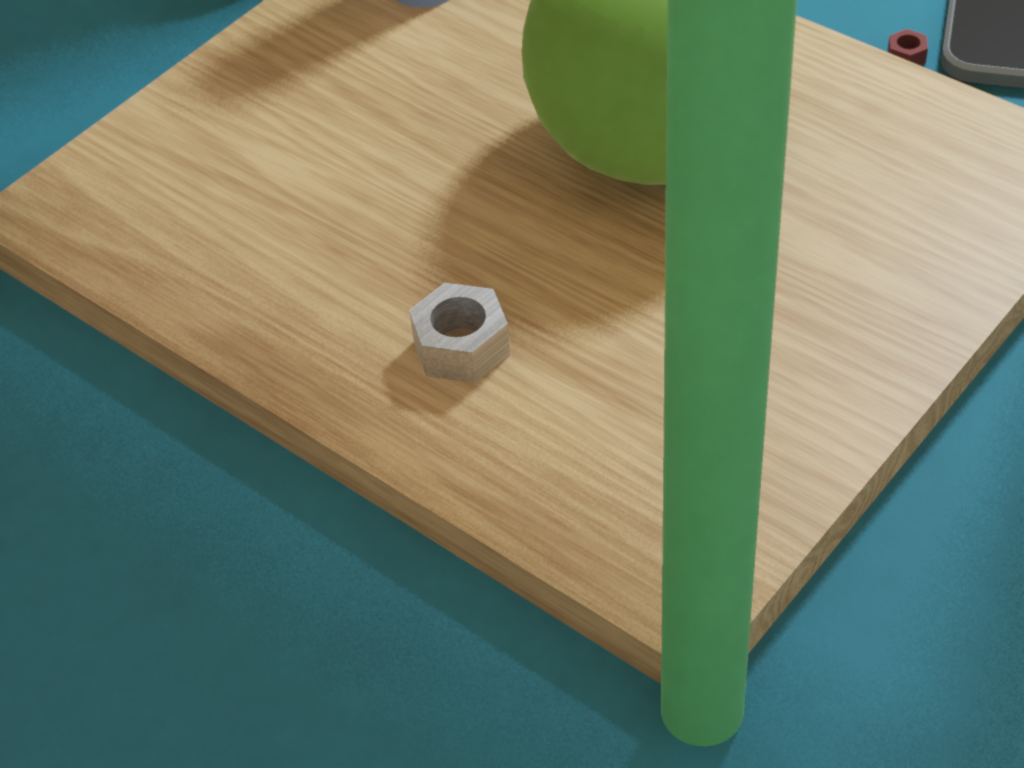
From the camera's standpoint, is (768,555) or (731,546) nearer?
(731,546)

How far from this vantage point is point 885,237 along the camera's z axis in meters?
0.551

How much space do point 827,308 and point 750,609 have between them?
0.140 m

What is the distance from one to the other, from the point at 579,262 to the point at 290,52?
5.83 inches

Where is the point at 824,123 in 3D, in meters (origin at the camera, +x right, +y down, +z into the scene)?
(0.103, -0.085, 0.588)

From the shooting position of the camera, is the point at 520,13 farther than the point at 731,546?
Yes

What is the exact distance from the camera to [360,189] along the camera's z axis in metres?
0.580

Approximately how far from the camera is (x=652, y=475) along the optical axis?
19.49 inches

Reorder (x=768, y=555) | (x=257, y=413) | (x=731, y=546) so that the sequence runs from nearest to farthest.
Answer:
(x=731, y=546) < (x=768, y=555) < (x=257, y=413)

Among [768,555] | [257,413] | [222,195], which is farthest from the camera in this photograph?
[222,195]

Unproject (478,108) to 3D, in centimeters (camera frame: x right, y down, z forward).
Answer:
(-1.1, -9.3, 60.3)

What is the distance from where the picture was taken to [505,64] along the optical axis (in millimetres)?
618

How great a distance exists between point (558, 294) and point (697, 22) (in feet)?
0.845

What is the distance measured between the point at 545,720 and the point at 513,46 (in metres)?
0.261

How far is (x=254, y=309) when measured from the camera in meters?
0.546

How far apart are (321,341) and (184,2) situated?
20.3 centimetres

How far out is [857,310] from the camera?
1.744 feet

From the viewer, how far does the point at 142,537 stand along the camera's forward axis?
50.9 centimetres

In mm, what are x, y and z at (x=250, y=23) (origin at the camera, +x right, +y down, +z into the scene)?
(-94, -129, 642)

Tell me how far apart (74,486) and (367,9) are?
217 mm

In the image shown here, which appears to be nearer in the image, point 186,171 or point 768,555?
point 768,555

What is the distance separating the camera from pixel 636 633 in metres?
0.461

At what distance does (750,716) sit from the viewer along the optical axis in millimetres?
459
